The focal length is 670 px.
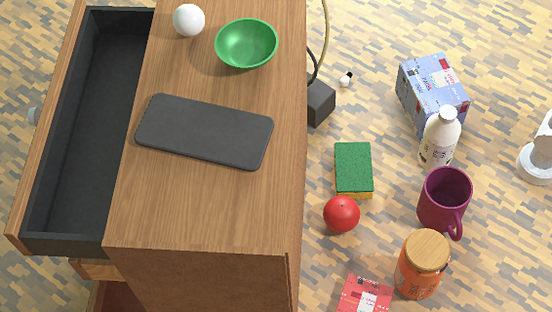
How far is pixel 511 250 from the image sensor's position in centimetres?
115.5

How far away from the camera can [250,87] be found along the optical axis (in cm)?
85.0

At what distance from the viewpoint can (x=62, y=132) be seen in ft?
2.896

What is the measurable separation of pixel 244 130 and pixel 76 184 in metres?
0.244

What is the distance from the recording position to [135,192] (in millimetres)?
782

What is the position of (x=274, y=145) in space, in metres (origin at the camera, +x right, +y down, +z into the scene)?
(-0.002, -0.012, 0.805)

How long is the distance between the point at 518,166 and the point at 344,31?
1.491 ft

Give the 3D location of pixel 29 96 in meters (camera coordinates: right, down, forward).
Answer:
(-0.503, -0.123, 1.365)

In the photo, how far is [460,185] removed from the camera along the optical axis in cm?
115.4

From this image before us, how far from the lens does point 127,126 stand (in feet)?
3.021

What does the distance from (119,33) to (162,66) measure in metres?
0.169

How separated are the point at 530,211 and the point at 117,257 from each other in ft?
2.485

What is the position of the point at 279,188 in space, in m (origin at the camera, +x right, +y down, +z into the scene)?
(0.004, 0.038, 0.776)

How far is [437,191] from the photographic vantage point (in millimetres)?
1209

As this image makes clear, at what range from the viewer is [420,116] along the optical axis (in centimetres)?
122.4

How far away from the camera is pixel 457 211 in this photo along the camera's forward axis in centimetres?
110.4

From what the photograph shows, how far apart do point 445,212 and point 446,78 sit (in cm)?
27.0

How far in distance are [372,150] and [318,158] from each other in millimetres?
103
